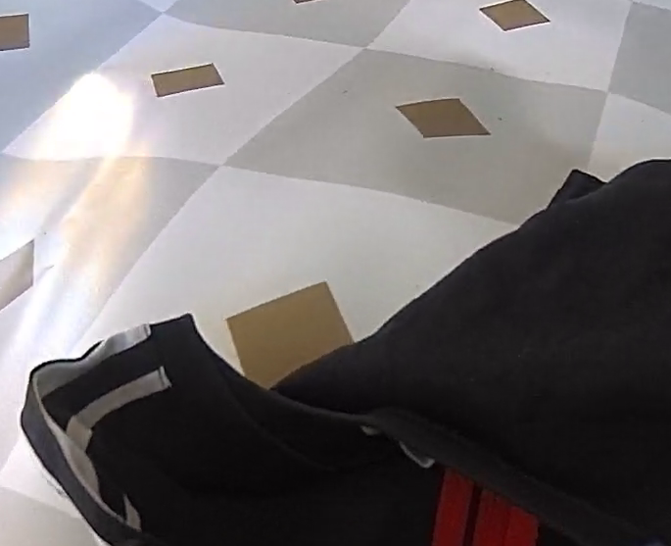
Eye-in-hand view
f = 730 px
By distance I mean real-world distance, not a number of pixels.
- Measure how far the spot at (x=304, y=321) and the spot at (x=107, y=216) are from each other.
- 13.3 cm
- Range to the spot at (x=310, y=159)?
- 36.7 cm
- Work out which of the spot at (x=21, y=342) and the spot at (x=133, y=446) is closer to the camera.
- the spot at (x=133, y=446)
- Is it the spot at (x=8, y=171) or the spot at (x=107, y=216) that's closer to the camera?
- the spot at (x=107, y=216)
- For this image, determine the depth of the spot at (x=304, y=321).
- 28.2 cm
